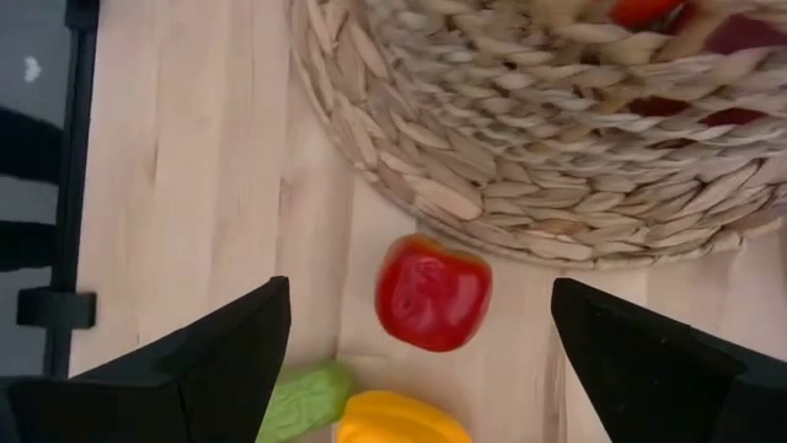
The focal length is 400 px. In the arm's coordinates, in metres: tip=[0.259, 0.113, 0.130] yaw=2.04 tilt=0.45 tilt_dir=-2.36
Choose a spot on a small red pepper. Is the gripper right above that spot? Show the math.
Small red pepper: pixel (432, 294)
Spot straight below the gripper: (439, 272)
Offset right in the image: about -0.004 m
Offset up in the image: about -0.010 m
Image right, in the arm's axes = (cos(yaw), sin(yaw)) = (cos(2.04), sin(2.04)) = (-0.452, 0.892)
Image up, in the arm's axes = (-sin(yaw), cos(yaw)) = (-0.892, -0.452)
Move = offset right * image right + offset up * image up = -0.004 * (-0.452, 0.892) + (-0.010) * (-0.892, -0.452) = (0.011, 0.001) m
Goal = tip + move = (0.259, 0.113) + (0.011, 0.001) = (0.270, 0.114) m
Distance to move = sqrt(0.011^2 + 0.001^2) = 0.011 m
Lined up (within 0.02 m)? 0.011 < 0.02, so yes
